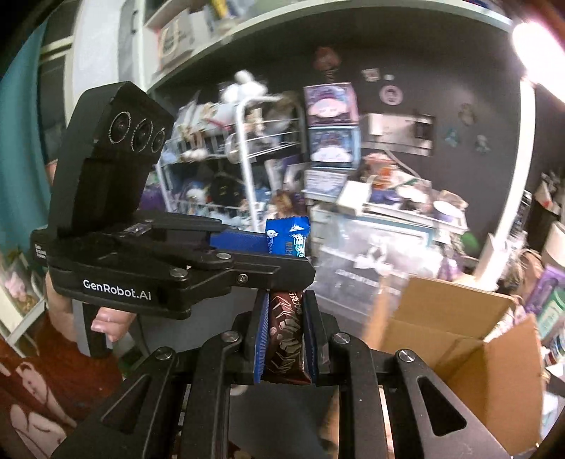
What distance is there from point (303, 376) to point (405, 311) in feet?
0.509

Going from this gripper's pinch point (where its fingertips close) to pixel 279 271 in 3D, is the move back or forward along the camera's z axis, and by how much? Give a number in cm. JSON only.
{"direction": "back", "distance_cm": 2.7}

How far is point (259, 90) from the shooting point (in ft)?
1.161

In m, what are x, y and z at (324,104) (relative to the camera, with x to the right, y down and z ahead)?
(0.080, -0.255, 0.344)

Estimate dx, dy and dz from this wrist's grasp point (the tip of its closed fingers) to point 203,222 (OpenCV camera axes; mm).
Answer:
(-55, -49, 15)

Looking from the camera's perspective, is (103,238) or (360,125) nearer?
(103,238)

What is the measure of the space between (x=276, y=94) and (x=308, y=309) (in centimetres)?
46.5

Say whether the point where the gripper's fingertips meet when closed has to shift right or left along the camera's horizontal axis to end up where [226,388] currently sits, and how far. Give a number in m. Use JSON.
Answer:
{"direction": "left", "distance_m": 0.019}

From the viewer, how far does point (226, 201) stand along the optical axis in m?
0.468

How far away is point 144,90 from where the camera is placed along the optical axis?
475 millimetres

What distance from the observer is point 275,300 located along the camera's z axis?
0.110 meters

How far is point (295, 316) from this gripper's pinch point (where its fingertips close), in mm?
25

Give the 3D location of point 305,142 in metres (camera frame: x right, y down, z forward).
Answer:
(0.063, -0.268, 0.549)

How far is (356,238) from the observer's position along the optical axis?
38.0cm

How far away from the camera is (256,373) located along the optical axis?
0.067 meters

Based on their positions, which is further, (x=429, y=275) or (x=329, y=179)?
(x=329, y=179)

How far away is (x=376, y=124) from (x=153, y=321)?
65.9cm

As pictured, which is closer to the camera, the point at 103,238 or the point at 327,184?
the point at 103,238

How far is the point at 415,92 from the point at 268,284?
0.528m

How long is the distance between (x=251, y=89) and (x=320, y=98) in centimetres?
13.5

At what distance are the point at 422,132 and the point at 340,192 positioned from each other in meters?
0.262

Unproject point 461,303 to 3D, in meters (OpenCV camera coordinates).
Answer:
(0.174, 0.061, 0.151)

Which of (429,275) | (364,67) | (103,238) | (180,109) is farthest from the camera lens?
(180,109)

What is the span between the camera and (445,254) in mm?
343

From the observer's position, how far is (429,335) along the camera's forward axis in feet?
0.622

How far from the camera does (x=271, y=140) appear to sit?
0.477 metres

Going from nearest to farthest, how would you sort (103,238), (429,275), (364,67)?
1. (103,238)
2. (429,275)
3. (364,67)
